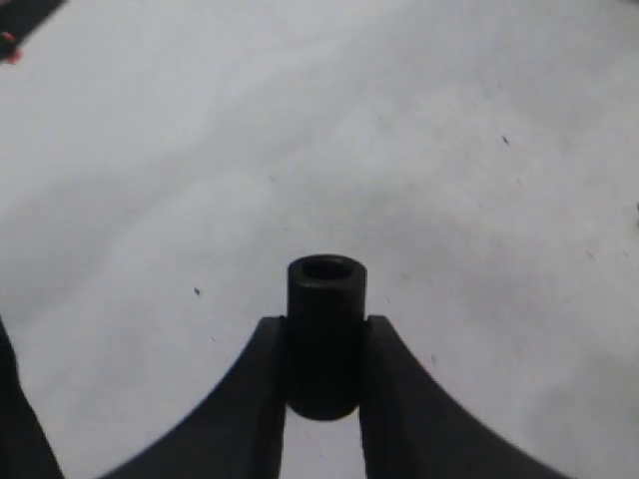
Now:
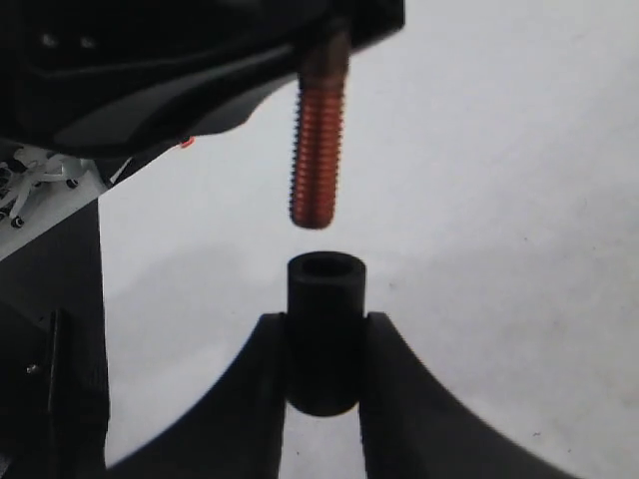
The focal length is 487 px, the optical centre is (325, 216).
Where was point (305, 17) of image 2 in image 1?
moved
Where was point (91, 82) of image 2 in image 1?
moved
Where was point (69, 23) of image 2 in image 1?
out of view
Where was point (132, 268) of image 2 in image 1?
out of view
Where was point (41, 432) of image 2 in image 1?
out of view
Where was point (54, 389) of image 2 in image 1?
out of view
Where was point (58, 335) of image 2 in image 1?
out of view
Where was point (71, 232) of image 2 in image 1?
out of view
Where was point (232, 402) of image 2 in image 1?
on the gripper
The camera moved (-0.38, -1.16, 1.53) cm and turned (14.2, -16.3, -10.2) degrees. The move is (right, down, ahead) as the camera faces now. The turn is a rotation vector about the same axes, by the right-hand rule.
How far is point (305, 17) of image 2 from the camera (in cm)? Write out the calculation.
Match in image 1: it moved, so can't triangulate
Estimated depth ≈ 6.9 cm
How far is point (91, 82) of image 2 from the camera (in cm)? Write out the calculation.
Match in image 1: it moved, so can't triangulate
Estimated depth ≈ 7.7 cm
